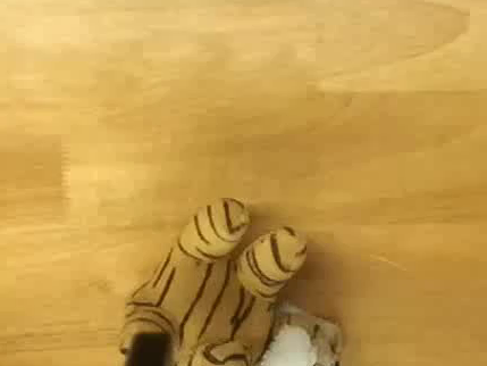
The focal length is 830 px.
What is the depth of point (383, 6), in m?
0.45
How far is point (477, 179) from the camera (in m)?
0.48
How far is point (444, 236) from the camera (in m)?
0.49
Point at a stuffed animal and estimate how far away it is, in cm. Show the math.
Position in the image: (261, 348)
Opposite edges: (159, 265), (339, 351)
Size in the image = sqrt((339 - 159)^2 + (351 - 265)^2) = 199 px
Actual size: about 11.0 cm
Distance from the camera = focal length * actual size / size in the image = 830 * 11.0 / 199 = 45.9 cm
